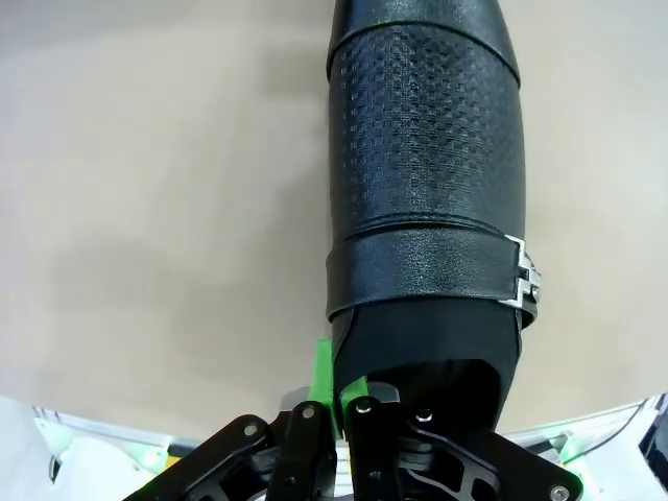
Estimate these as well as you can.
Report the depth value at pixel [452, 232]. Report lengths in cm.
~11.2 centimetres.

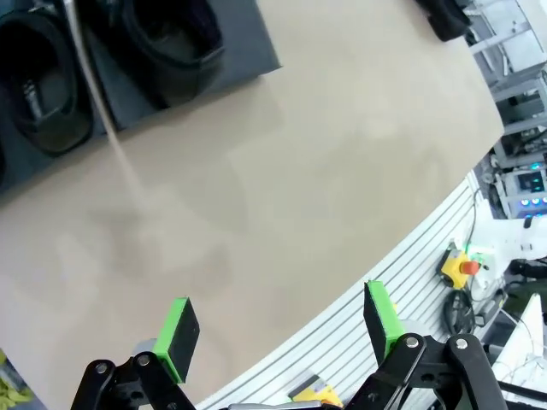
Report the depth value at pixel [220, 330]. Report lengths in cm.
~38.1 centimetres.

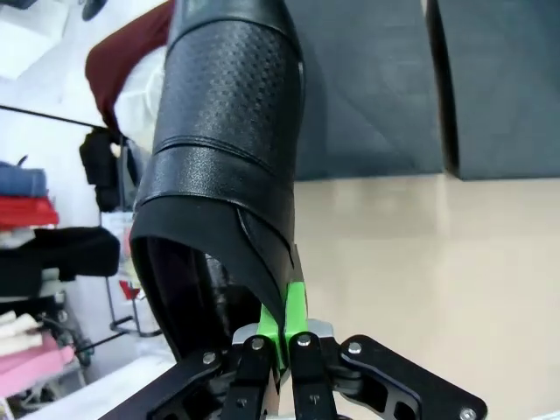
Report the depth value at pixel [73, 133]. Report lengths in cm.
~186.5 centimetres.

